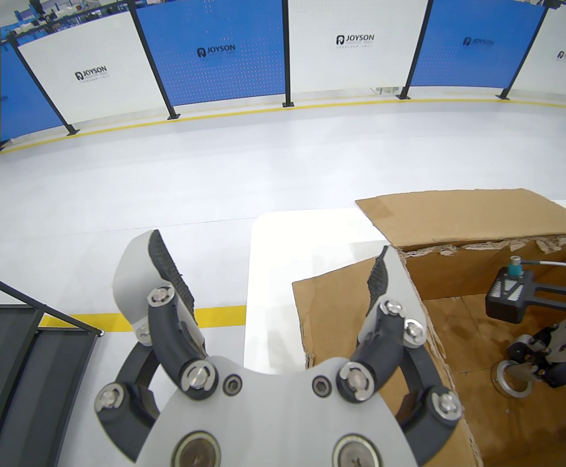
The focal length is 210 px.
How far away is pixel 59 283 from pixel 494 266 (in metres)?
1.808

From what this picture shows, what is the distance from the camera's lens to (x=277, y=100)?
2537 millimetres

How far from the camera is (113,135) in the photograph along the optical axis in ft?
7.697

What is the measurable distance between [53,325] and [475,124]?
3.859m

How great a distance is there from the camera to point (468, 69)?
230.9 cm

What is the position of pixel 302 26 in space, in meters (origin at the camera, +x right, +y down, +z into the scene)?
(0.281, -2.127, 1.998)

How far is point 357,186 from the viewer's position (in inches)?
61.27

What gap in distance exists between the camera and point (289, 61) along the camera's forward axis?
7.304ft

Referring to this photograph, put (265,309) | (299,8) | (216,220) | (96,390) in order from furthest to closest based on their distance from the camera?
(299,8) → (216,220) → (96,390) → (265,309)

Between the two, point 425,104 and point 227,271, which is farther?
point 425,104

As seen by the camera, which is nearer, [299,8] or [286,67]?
[299,8]

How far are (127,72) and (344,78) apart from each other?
2.429 meters

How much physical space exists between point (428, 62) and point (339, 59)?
107.6cm

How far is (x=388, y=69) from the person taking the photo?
2.328 meters

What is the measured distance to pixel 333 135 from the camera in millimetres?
2051

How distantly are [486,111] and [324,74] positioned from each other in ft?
6.673

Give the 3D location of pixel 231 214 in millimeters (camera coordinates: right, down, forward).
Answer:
(-289, -166, 1439)

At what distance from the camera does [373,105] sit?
2.464 m

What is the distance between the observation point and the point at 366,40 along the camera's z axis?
2111 mm

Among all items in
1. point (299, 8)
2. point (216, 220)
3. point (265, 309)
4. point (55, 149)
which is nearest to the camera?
point (265, 309)

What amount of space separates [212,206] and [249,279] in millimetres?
1214

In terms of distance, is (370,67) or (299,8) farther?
(370,67)

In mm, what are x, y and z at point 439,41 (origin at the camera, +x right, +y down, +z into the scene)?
(1832, -2192, 2102)
